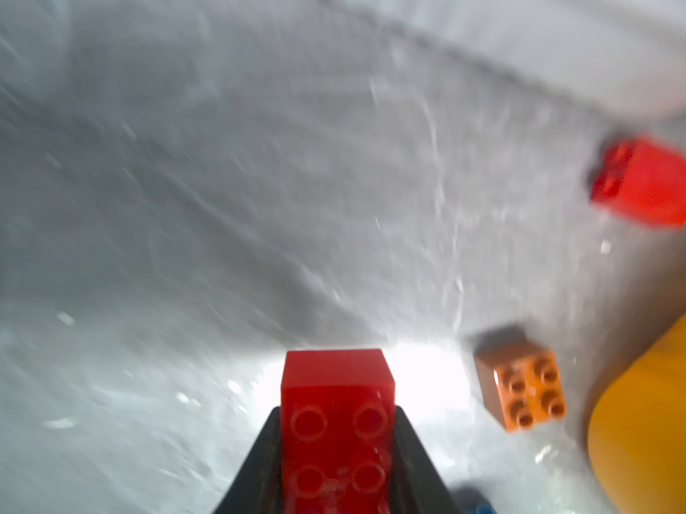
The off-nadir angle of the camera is 4°.
